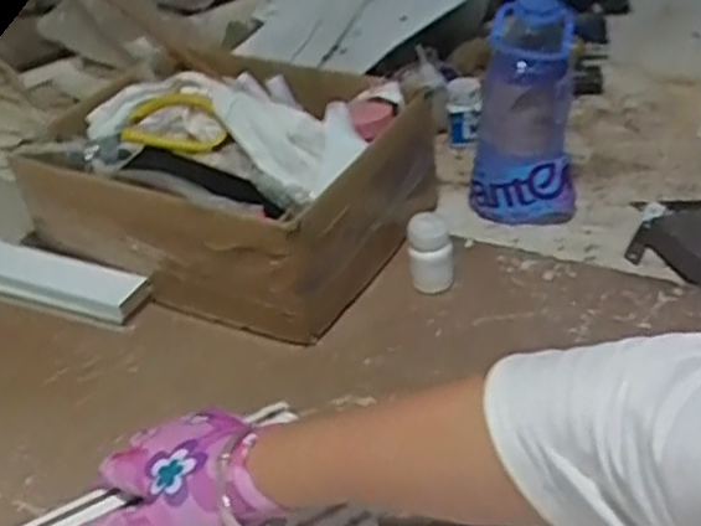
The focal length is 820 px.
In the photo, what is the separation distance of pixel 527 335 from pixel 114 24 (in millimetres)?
784

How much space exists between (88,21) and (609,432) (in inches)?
41.24

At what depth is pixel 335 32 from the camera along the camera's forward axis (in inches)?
41.14

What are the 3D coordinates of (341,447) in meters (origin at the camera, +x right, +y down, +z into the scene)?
(-0.004, 0.095, 0.423)

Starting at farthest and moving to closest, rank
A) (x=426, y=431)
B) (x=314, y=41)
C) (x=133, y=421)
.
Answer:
(x=314, y=41), (x=133, y=421), (x=426, y=431)

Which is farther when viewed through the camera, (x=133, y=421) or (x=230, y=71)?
(x=230, y=71)

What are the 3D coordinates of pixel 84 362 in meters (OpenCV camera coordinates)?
(-0.228, 0.086, 0.713)

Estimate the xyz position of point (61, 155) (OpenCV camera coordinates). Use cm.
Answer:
(-25.9, -9.6, 74.4)

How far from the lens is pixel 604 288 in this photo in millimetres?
692

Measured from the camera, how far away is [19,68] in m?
1.19

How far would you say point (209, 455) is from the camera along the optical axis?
47.6 centimetres

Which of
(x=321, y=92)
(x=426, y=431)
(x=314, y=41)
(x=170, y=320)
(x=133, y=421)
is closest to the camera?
(x=426, y=431)

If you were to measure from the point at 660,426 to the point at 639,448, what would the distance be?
1.1 centimetres

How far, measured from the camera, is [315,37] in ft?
3.44

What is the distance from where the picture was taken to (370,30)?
1.04 m

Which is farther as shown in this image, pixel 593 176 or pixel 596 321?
pixel 593 176

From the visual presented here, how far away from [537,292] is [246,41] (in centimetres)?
65.8

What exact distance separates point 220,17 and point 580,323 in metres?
0.83

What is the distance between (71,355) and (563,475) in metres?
0.50

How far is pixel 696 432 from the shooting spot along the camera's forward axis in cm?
27.7

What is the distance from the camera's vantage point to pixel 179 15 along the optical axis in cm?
127.8

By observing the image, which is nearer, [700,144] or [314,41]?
[700,144]

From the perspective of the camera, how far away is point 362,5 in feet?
3.41
